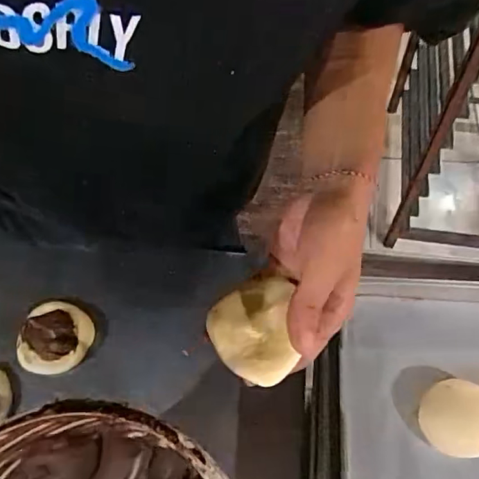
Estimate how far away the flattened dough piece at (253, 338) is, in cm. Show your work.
Endpoints: (259, 277), (259, 386)
Physical span ≈ 7.6 cm
Span in the image = 386 − 277 = 109 px
Focal length ≈ 480 px
Depth = focal length × physical span ÷ span in the image = 480 × 7.6 ÷ 109 = 33.5 cm
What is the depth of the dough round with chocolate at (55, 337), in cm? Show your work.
Endpoints: (17, 337), (95, 337)
Physical span ≈ 7.8 cm
Span in the image = 95 − 17 = 78 px
Depth = focal length × physical span ÷ span in the image = 480 × 7.8 ÷ 78 = 48.0 cm
